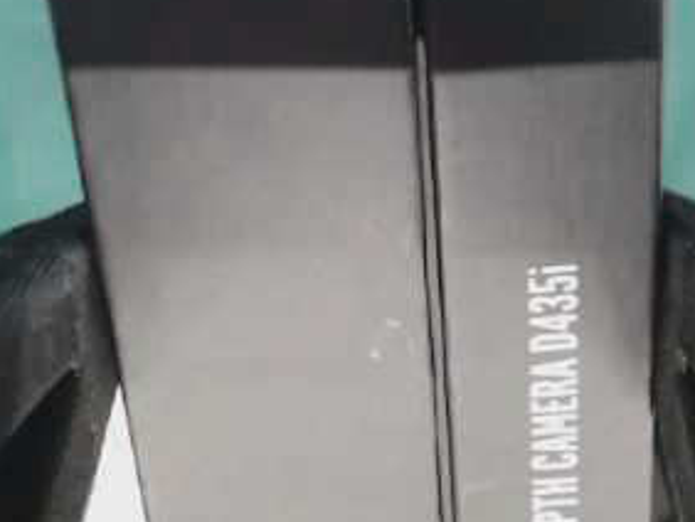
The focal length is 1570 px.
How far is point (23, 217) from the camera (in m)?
0.488
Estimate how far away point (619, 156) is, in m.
0.142
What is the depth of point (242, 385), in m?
0.154
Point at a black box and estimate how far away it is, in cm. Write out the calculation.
Pixel: (341, 82)
Opposite edges: (80, 146), (661, 146)
Size in pixels = 661 - 80 = 581 px
Actual size ≈ 5.2 cm
Distance = focal length * actual size / size in pixels = 1570 * 5.2 / 581 = 14.1 cm
